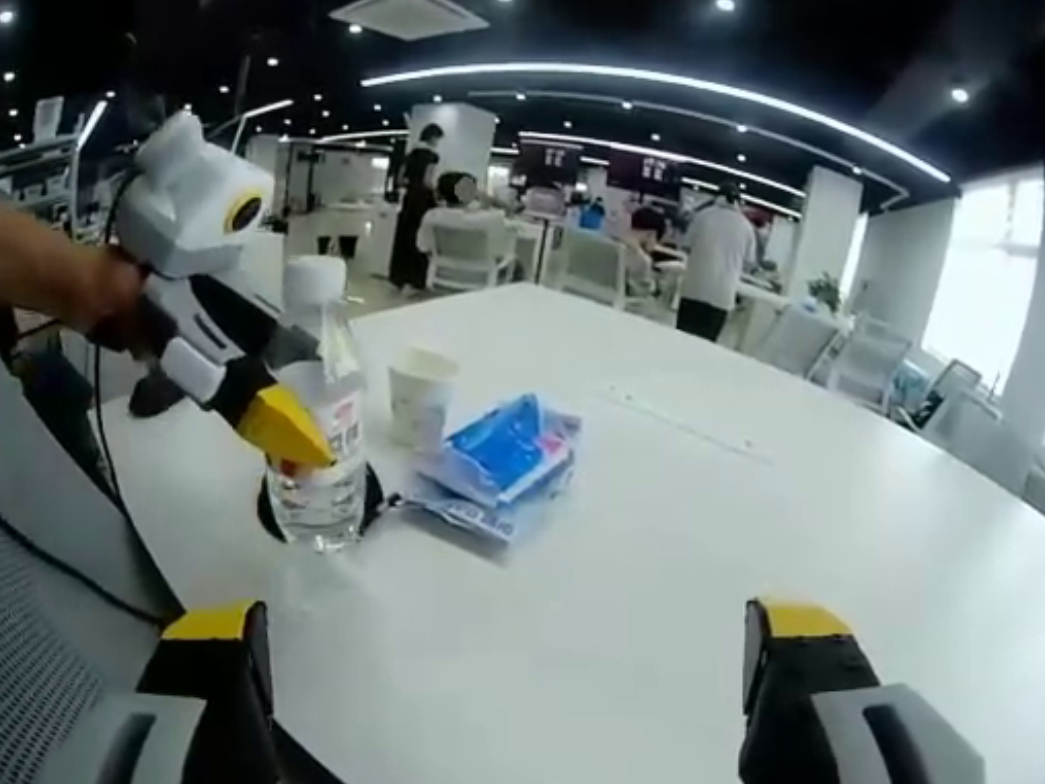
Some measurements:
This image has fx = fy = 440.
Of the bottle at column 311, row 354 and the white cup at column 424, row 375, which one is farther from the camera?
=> the white cup
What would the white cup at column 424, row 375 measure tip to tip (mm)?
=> approximately 100 mm
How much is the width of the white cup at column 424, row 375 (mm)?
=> approximately 56 mm
